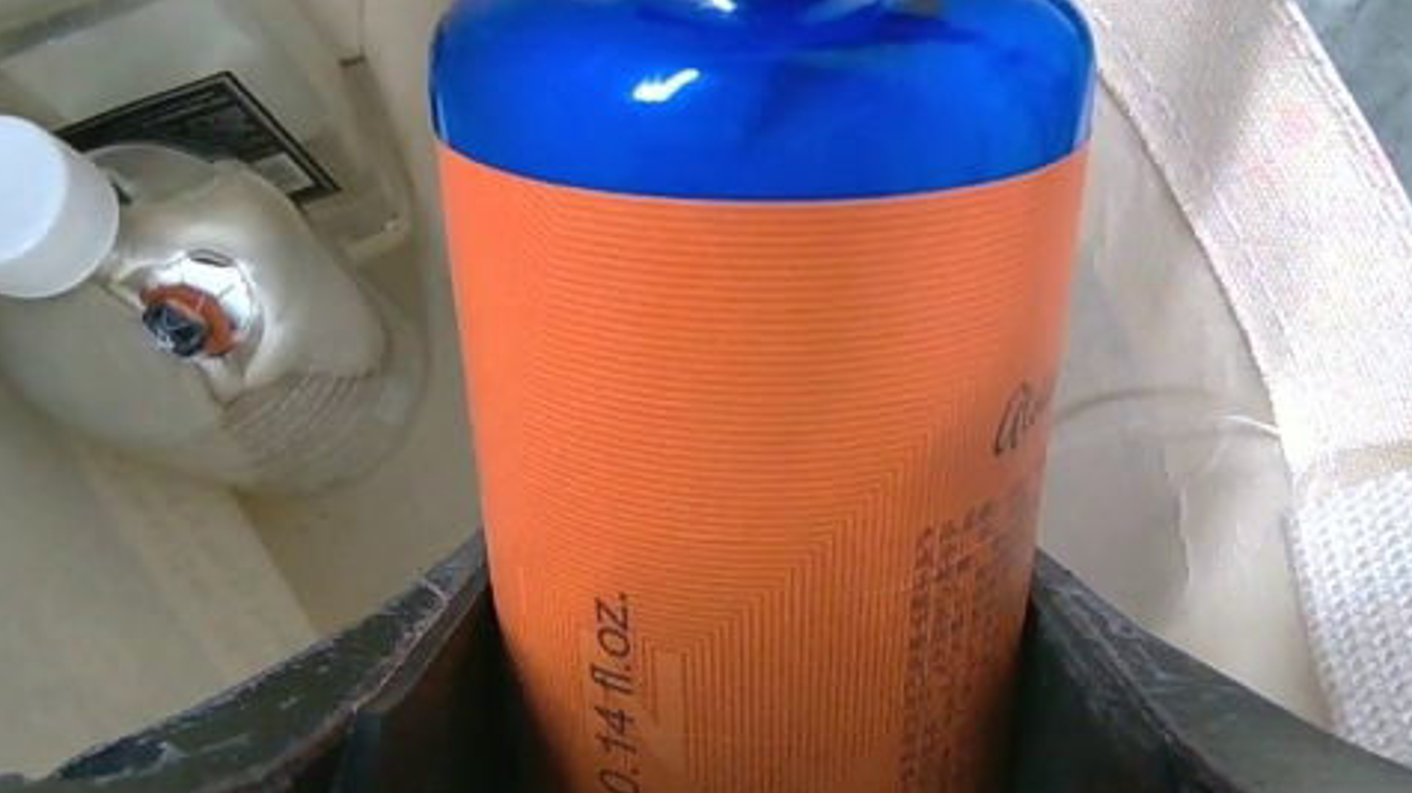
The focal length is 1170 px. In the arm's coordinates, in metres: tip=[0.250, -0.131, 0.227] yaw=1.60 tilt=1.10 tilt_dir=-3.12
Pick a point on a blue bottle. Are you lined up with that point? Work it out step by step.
Blue bottle: pixel (768, 135)
Spot straight below the gripper: (791, 555)
Offset right in the picture: about -0.003 m
Offset up in the picture: about 0.020 m
Picture right, in the arm's axes = (cos(yaw), sin(yaw)) = (cos(1.60), sin(1.60)) = (-0.029, 1.000)
Picture up, in the arm's axes = (-sin(yaw), cos(yaw)) = (-1.000, -0.029)
Move = offset right * picture right + offset up * picture up = -0.003 * (-0.029, 1.000) + 0.020 * (-1.000, -0.029) = (-0.020, -0.004) m
Target = tip + move = (0.250, -0.131) + (-0.020, -0.004) = (0.230, -0.135) m
Distance to move = sqrt((-0.020)^2 + (-0.004)^2) = 0.02040 m
Lined up (within 0.02 m)? 0.02040 >= 0.02, so no
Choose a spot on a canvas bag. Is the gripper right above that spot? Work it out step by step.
Canvas bag: pixel (1291, 482)
Spot straight below the gripper: (791, 555)
Offset right in the picture: about 0.074 m
Offset up in the picture: about 0.013 m
Picture right, in the arm's axes = (cos(yaw), sin(yaw)) = (cos(1.60), sin(1.60)) = (-0.029, 1.000)
Picture up, in the arm's axes = (-sin(yaw), cos(yaw)) = (-1.000, -0.029)
Move = offset right * picture right + offset up * picture up = 0.074 * (-0.029, 1.000) + 0.013 * (-1.000, -0.029) = (-0.015, 0.074) m
Target = tip + move = (0.250, -0.131) + (-0.015, 0.074) = (0.235, -0.057) m
Distance to move = sqrt((-0.015)^2 + 0.074^2) = 0.076 m
Lined up (within 0.02 m)? 0.076 >= 0.02, so no
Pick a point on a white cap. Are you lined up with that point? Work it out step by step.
White cap: pixel (1, 200)
Spot straight below the gripper: (791, 555)
Offset right in the picture: about -0.143 m
Offset up in the picture: about 0.067 m
Picture right, in the arm's axes = (cos(yaw), sin(yaw)) = (cos(1.60), sin(1.60)) = (-0.029, 1.000)
Picture up, in the arm's axes = (-sin(yaw), cos(yaw)) = (-1.000, -0.029)
Move = offset right * picture right + offset up * picture up = -0.143 * (-0.029, 1.000) + 0.067 * (-1.000, -0.029) = (-0.063, -0.145) m
Target = tip + move = (0.250, -0.131) + (-0.063, -0.145) = (0.187, -0.276) m
Distance to move = sqrt((-0.063)^2 + (-0.145)^2) = 0.158 m
Lined up (within 0.02 m)? 0.158 >= 0.02, so no
